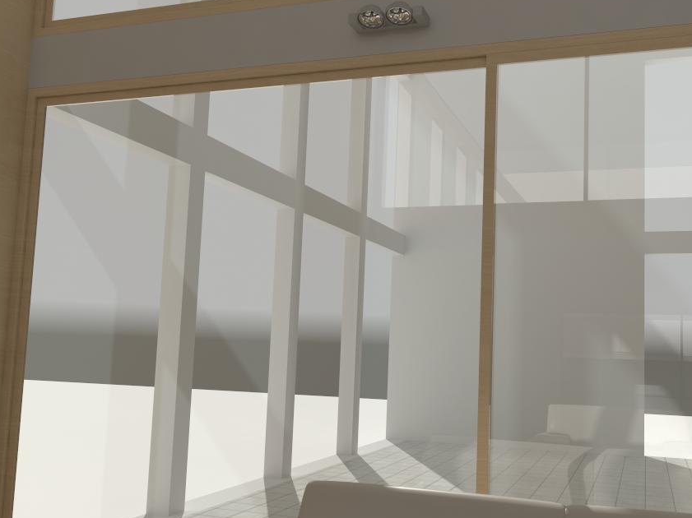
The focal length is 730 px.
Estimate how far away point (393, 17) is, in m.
3.34
